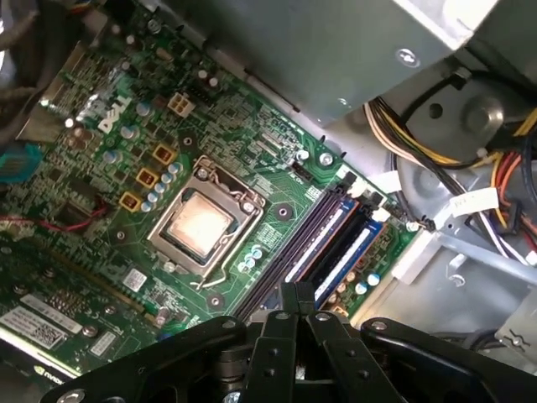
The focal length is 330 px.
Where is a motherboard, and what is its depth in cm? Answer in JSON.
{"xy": [176, 199], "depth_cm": 20.9}
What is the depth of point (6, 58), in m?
0.13
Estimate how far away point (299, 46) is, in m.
0.12
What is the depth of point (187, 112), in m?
0.20
